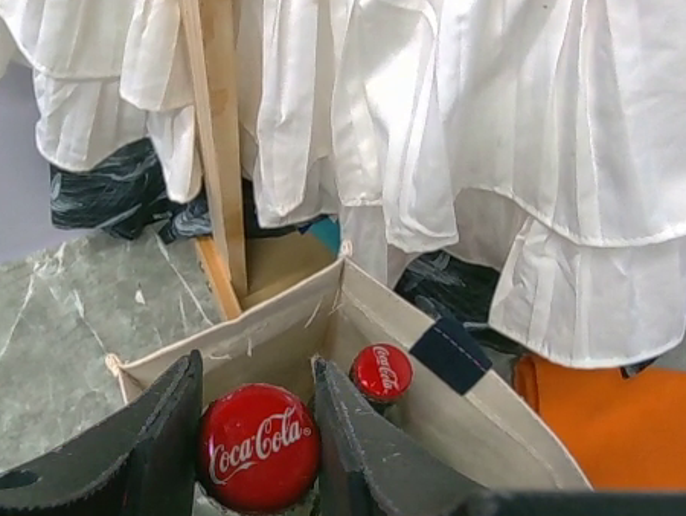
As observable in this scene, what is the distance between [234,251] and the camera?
50.2 centimetres

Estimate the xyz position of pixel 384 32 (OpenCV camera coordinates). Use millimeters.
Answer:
(19, -103, 286)

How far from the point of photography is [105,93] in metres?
0.40

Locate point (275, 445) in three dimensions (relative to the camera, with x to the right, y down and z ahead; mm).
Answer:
(-14, 38, 118)

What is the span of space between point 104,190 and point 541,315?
384 mm

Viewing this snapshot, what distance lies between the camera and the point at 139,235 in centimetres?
60.6

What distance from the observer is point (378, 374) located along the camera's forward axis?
10.76 inches

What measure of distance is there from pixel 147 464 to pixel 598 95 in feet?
0.80

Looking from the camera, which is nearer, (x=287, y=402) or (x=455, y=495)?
(x=455, y=495)

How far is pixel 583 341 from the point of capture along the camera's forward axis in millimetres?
352

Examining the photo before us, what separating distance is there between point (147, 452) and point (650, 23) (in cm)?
23.5

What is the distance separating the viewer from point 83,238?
60.0 cm

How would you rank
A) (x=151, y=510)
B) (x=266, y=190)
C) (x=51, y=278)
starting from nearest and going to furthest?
(x=151, y=510) → (x=266, y=190) → (x=51, y=278)

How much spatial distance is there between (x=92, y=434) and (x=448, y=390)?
26.4cm

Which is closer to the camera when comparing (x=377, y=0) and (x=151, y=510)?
(x=151, y=510)

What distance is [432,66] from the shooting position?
0.884ft

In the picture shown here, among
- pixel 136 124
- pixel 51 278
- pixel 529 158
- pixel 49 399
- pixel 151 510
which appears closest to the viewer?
pixel 151 510

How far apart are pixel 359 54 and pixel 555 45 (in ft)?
0.29

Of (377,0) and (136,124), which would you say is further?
(136,124)

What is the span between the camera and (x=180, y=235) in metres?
0.54

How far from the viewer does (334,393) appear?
0.380 ft

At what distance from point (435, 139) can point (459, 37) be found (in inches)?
1.84

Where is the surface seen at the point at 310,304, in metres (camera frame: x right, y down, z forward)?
(-0.019, 0.027, 0.341)
